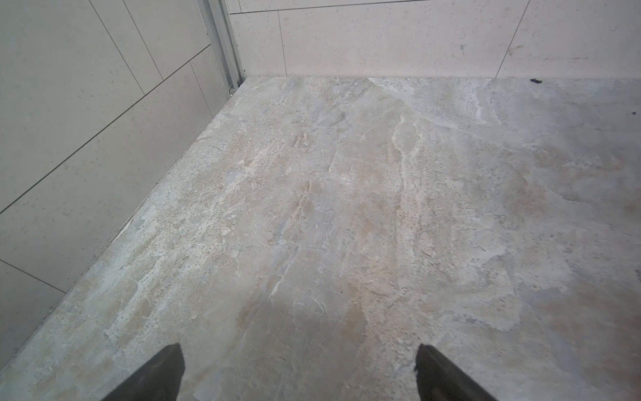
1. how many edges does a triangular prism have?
A triangular prism has 9 edges.
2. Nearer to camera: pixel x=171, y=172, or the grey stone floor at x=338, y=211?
The grey stone floor at x=338, y=211
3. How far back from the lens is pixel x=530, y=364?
13.4 cm
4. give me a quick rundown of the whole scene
A stone-look surface in grey and beige fills most of the view, with pale panelled walls along the left and back. There's a metal strip at the corner where the walls meet and a small dark speck near the back wall. Two dark gripper tips poke in at the bottom.
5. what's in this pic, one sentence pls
A mottled grey and beige stone-look surface meets pale panelled walls, with two dark gripper tips showing at the bottom edge.
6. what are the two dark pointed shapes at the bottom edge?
gripper finger tips
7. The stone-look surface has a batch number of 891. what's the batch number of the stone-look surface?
The stone-look surface's batch number is 891.
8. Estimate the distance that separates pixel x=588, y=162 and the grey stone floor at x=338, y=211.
20.6 cm
